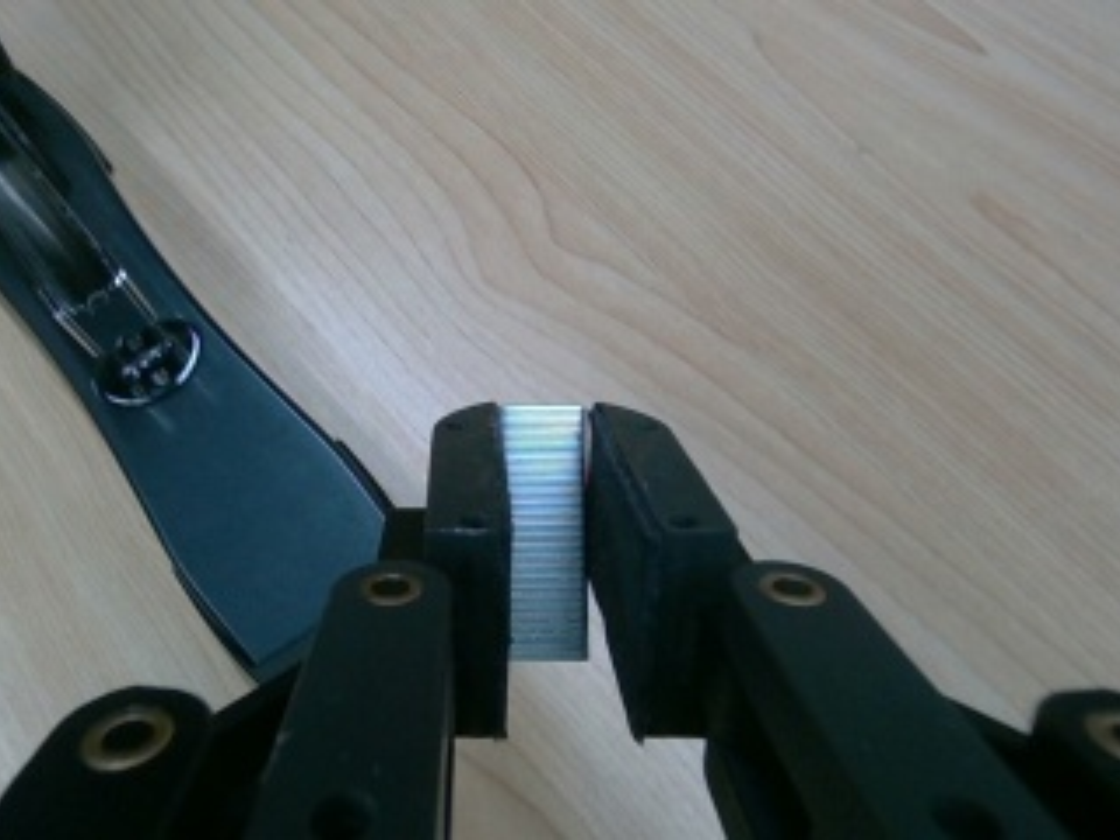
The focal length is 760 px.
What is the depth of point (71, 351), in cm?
20.0
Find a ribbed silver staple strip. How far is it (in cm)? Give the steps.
Location: (537, 428)
Edge pixels: (542, 407), (546, 659)
Apparent size = √((546 - 542)² + (659 - 407)²) = 252 px
True size ≈ 3.3 cm
Depth = focal length × true size / apparent size = 760 × 3.3 / 252 = 10.0 cm
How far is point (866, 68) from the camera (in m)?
0.25
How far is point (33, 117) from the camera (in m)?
0.23
